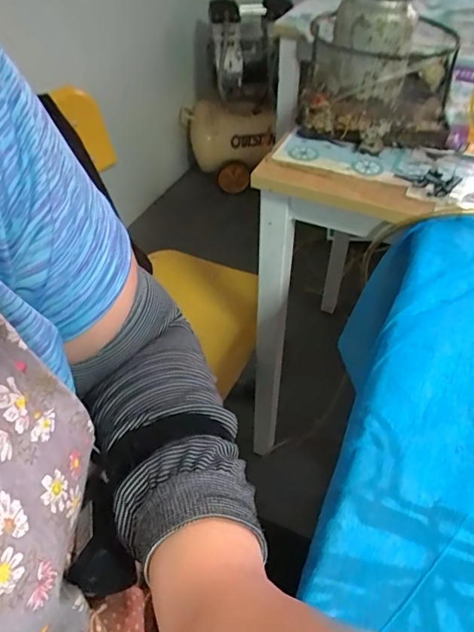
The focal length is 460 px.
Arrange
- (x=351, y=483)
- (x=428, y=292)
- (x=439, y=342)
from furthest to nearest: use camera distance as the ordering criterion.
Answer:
(x=428, y=292), (x=439, y=342), (x=351, y=483)

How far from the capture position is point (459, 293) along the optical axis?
0.42 metres

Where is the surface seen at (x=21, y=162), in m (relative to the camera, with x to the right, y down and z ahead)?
(-0.093, -0.066, 0.203)

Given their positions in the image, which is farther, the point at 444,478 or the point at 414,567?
the point at 444,478

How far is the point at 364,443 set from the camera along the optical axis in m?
0.32

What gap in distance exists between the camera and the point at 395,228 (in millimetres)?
541

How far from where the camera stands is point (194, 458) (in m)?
0.24

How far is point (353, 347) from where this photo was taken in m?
0.65

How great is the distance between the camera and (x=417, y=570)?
257mm

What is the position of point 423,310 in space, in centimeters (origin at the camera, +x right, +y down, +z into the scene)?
(16.8, -0.5, 40.6)

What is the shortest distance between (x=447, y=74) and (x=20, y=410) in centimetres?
76.8

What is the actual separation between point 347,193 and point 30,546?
0.49 meters

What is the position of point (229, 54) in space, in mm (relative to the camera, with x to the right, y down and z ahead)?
(-26, -891, 1597)

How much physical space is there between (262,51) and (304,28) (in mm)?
760

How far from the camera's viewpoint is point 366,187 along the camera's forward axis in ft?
1.82

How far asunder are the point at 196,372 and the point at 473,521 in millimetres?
201

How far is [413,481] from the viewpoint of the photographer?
0.30 m

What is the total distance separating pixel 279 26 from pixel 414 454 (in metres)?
1.05

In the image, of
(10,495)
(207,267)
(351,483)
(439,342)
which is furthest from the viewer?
(207,267)

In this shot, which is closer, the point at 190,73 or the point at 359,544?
the point at 359,544

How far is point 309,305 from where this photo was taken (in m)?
1.59

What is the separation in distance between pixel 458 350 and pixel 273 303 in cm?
39.6

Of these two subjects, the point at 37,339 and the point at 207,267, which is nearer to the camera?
the point at 37,339
